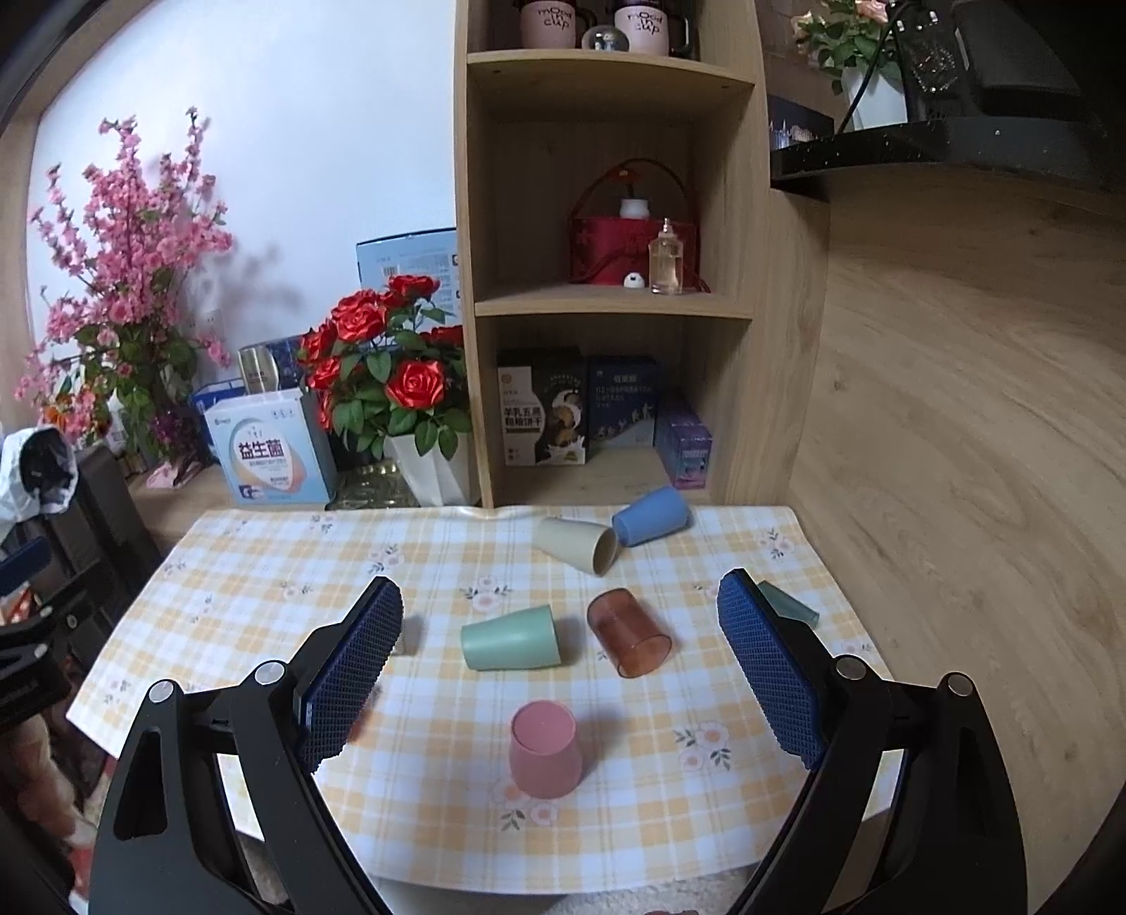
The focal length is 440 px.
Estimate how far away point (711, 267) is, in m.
0.703
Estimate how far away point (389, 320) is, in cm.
54.5
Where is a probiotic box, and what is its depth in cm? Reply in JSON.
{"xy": [271, 458], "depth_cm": 76.4}
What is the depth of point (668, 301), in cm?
57.1
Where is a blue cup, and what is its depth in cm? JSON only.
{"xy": [649, 516], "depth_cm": 64.8}
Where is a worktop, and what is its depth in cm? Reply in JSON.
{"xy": [451, 831], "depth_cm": 29.0}
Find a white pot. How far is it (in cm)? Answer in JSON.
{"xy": [431, 474], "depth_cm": 70.4}
